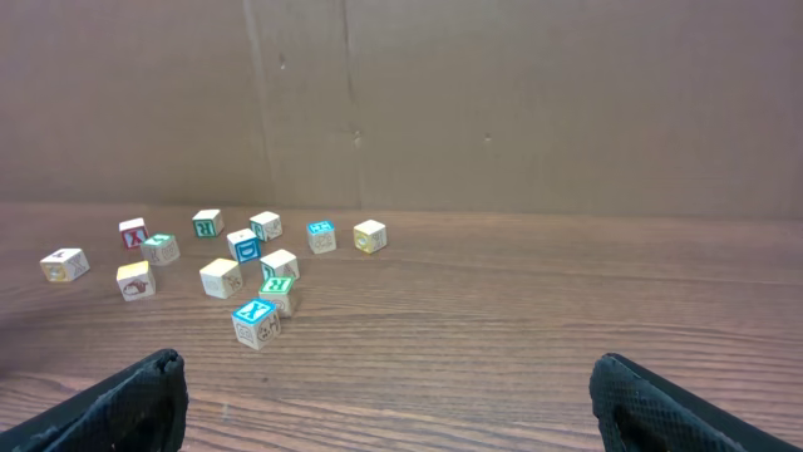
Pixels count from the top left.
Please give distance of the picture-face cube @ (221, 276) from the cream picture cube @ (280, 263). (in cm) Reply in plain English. The segment joining the picture-face cube @ (221, 276) and the cream picture cube @ (280, 263) has a length of 6.2 cm.
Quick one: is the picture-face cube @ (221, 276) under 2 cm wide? nope
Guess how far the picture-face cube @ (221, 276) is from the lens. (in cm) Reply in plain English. The picture-face cube @ (221, 276) appears at a camera distance of 43.3 cm.
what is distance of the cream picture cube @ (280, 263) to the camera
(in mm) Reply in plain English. The cream picture cube @ (280, 263) has a depth from the camera of 452 mm.
